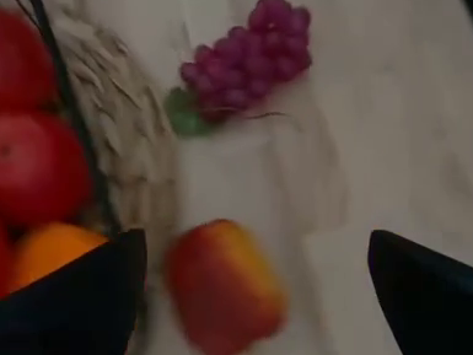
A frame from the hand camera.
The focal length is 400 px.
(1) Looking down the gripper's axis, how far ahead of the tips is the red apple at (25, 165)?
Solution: 13.4 cm
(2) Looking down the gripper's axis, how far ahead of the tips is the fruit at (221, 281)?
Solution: 11.1 cm
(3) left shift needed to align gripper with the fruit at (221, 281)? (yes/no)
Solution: Yes
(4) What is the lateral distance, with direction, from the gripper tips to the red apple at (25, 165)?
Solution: Left: 13.5 cm
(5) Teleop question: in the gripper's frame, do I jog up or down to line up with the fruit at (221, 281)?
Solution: Down
